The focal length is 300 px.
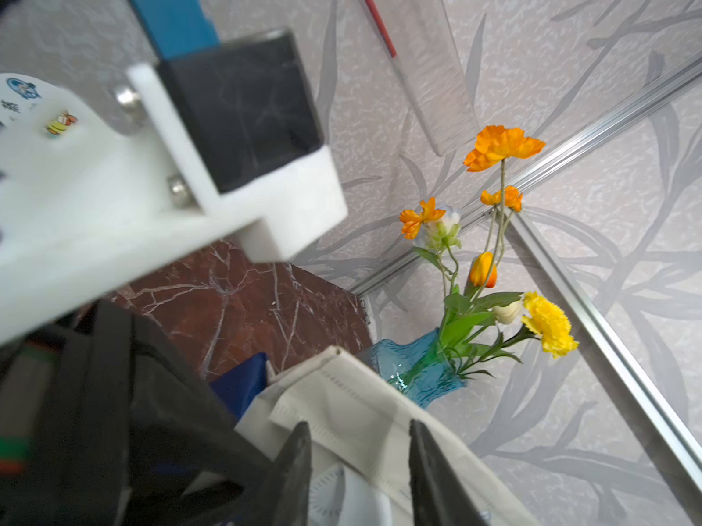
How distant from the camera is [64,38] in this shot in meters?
0.30

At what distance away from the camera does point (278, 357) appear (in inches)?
16.42

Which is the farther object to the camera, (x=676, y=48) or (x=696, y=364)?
(x=676, y=48)

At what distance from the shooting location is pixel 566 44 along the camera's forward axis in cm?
43.2

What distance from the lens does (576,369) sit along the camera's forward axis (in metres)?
0.49

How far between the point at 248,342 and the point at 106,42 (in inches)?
13.21

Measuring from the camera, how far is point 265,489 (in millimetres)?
67

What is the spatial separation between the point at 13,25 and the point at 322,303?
0.48 m

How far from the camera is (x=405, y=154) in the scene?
1.668ft

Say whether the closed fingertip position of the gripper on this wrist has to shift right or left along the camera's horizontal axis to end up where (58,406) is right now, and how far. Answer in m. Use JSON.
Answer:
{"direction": "left", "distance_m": 0.059}

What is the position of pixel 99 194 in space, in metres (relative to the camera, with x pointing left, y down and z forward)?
(0.053, -0.014, 0.064)

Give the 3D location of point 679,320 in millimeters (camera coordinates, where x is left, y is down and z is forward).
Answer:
(-499, 82, 435)

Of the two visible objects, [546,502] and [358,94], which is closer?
[358,94]

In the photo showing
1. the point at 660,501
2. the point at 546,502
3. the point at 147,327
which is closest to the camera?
the point at 147,327

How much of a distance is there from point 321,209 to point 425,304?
0.62 meters

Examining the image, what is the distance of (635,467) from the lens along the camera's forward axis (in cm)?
41.5

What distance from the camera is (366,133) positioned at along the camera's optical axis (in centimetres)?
46.1

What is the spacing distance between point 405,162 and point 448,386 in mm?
347

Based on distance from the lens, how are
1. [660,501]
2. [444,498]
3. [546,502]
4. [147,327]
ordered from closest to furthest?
1. [444,498]
2. [147,327]
3. [660,501]
4. [546,502]

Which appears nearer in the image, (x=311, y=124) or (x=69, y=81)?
(x=311, y=124)

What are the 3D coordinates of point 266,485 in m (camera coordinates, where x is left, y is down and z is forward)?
(0.019, 0.048, 0.068)

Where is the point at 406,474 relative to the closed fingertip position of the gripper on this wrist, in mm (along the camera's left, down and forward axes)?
(-20, 29, 25)

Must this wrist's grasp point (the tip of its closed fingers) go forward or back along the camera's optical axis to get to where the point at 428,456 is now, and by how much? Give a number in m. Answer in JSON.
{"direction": "back", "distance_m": 0.019}

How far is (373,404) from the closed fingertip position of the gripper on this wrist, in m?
0.02

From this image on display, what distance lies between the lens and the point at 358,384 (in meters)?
0.11

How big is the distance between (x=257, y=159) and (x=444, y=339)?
0.39 meters

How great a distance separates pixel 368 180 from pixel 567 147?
0.41 m
